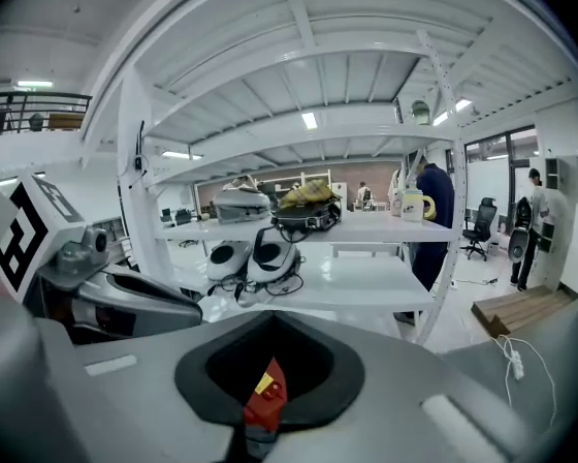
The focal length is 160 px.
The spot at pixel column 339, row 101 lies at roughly 96.7 cm from the camera.
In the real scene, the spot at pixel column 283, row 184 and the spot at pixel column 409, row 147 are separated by 509.3 cm, point to point.
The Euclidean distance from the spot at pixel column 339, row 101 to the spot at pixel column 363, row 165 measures 455.9 cm.
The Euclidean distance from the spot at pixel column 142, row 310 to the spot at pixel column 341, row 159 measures 127.8 cm.
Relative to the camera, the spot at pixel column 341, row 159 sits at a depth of 109.3 cm.
